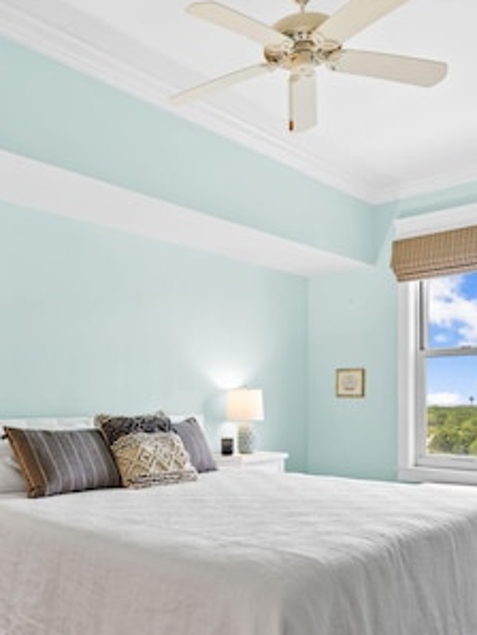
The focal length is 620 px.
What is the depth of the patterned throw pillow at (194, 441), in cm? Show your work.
Edge pixels: (182, 418), (209, 472)
Physical size ≈ 35.9 cm
Size in the image = sqrt((209 - 182)^2 + (472 - 418)^2) = 60 px
Depth = focal length * physical size / size in the image = 620 * 35.9 / 60 = 371.0 cm
